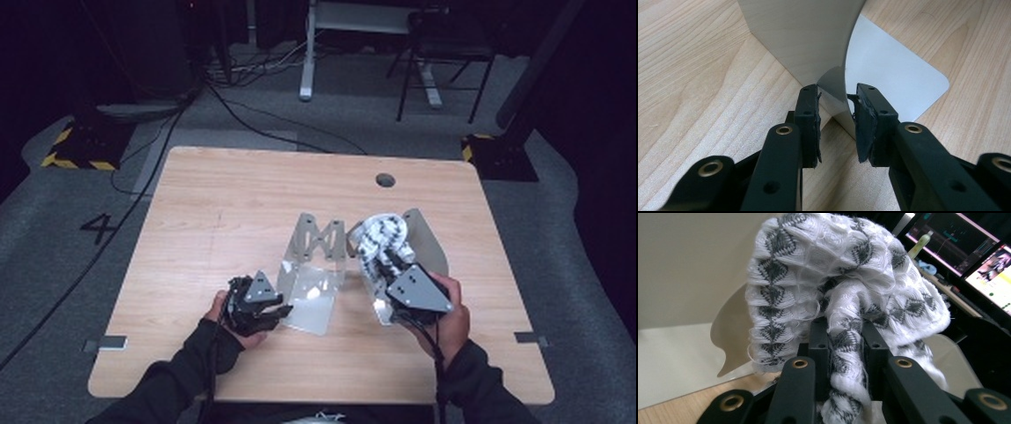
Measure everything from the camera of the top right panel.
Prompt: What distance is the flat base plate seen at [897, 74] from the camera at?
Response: 5.3 in

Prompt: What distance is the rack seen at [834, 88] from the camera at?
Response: 3.6 in

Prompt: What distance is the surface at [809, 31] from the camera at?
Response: 3.3 in

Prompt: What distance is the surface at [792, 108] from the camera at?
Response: 4.8 in

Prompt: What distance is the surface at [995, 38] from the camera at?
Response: 6.1 in

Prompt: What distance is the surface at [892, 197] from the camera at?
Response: 3.8 in

